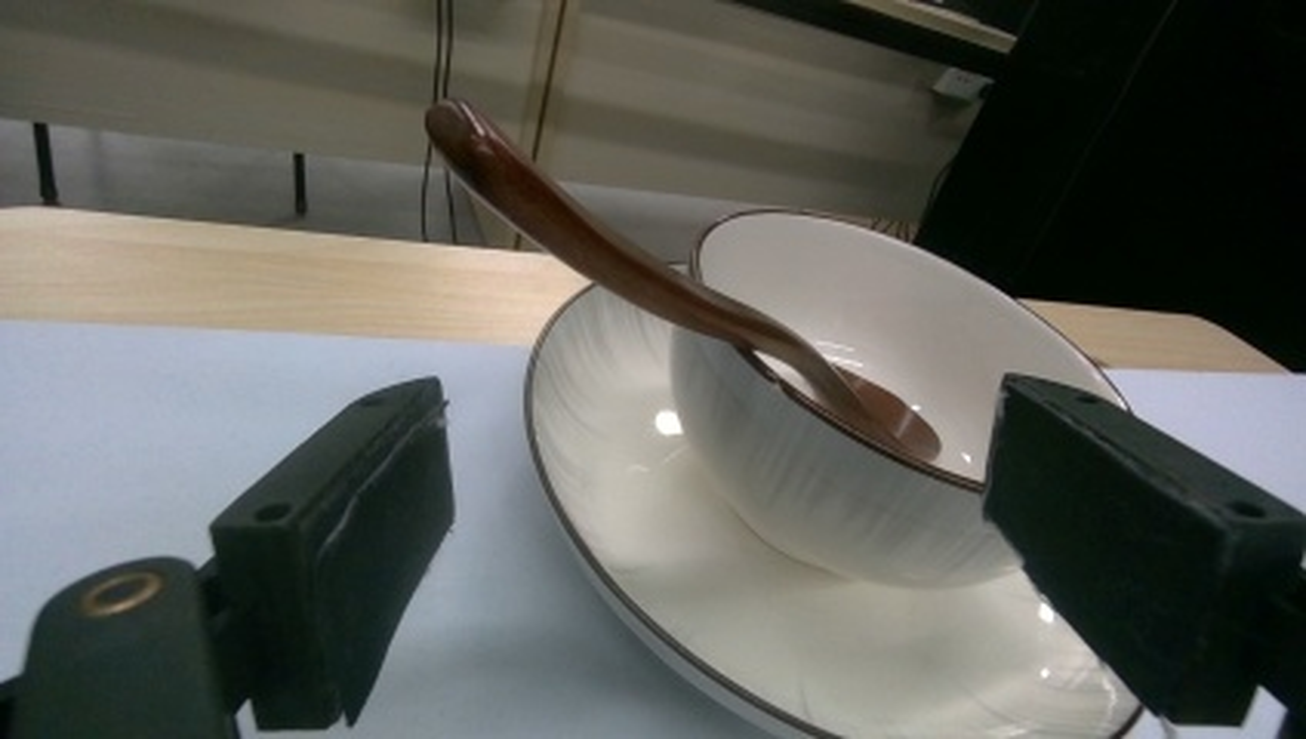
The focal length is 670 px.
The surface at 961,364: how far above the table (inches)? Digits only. 2.0
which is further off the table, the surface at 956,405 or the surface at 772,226 surface at 772,226
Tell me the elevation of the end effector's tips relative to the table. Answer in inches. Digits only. 2.8
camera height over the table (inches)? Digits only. 5.5
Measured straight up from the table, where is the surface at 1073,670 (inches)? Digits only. 0.8
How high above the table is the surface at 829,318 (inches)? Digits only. 1.8
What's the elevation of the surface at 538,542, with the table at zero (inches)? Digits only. 0.0
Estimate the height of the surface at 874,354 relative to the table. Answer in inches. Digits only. 1.6
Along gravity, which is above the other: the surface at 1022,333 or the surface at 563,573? surface at 1022,333
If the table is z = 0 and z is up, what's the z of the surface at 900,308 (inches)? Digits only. 2.2
